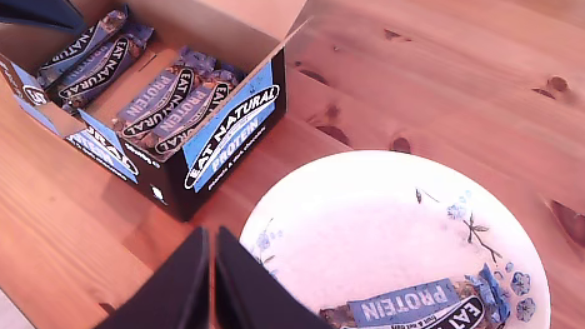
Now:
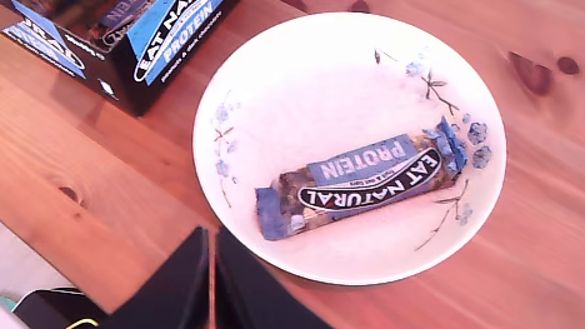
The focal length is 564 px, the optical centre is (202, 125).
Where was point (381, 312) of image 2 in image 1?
out of view
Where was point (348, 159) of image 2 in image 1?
[389, 300]
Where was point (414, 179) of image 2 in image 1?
[456, 327]
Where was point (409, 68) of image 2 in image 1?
[450, 210]
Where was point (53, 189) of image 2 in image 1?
[93, 304]
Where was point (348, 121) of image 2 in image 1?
[389, 259]
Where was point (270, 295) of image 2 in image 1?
on the gripper
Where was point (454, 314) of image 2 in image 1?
out of view
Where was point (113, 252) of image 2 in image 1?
out of view
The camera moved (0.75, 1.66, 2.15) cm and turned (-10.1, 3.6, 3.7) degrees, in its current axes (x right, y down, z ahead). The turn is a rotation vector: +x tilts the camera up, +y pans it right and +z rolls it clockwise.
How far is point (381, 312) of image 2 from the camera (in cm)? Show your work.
Match in image 1: out of view, so can't triangulate
Estimated depth ≈ 34.5 cm
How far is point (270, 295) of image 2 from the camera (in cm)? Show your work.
Match in image 1: it moves with the camera, so can't triangulate
Estimated depth ≈ 9.6 cm
